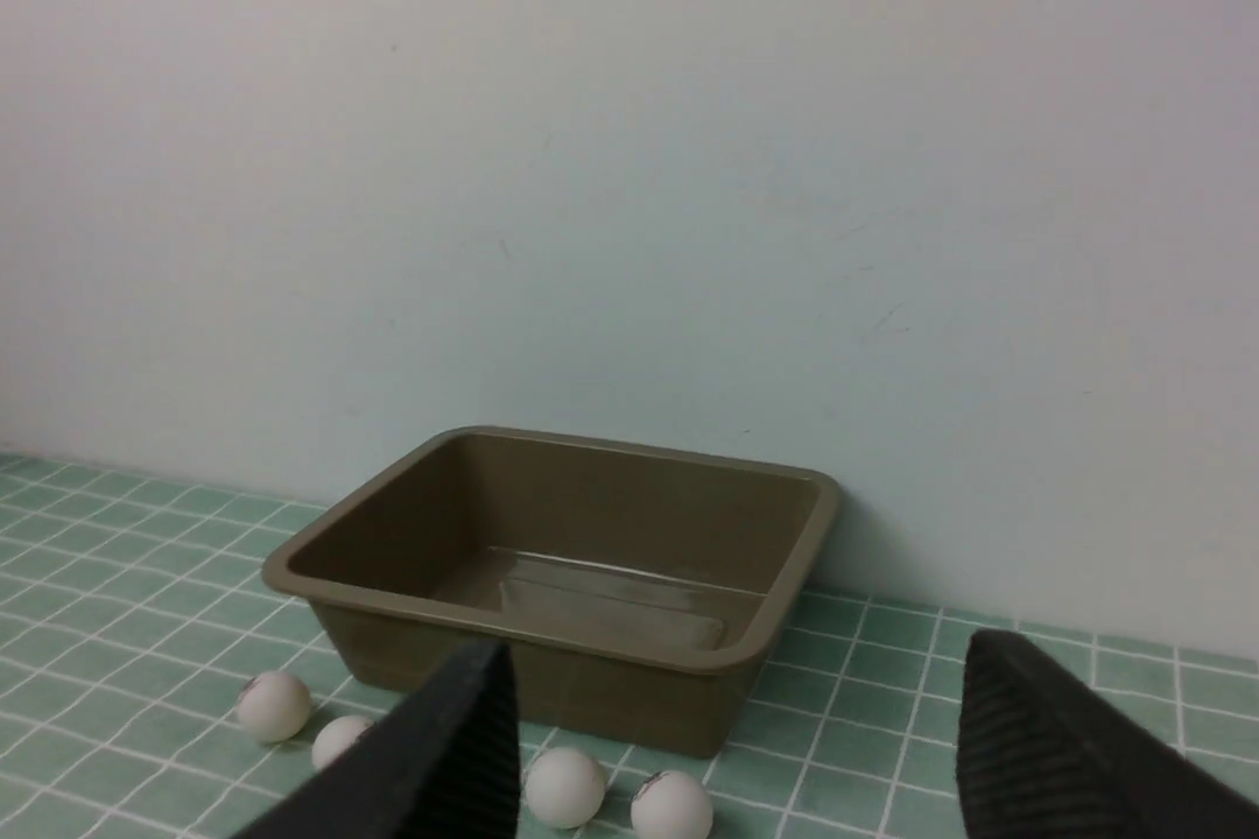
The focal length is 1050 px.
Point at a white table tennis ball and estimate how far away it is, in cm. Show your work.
Location: (275, 706)
Edges: (246, 685), (301, 729)
Apparent span = sqrt((301 - 246)^2 + (729 - 685)^2) = 70 px
Real span ≈ 3.9 cm
Distance = focal length * real span / apparent span = 1050 * 3.9 / 70 = 58.5 cm
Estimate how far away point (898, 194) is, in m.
0.59
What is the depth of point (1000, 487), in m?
0.65
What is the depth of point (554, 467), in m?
0.72
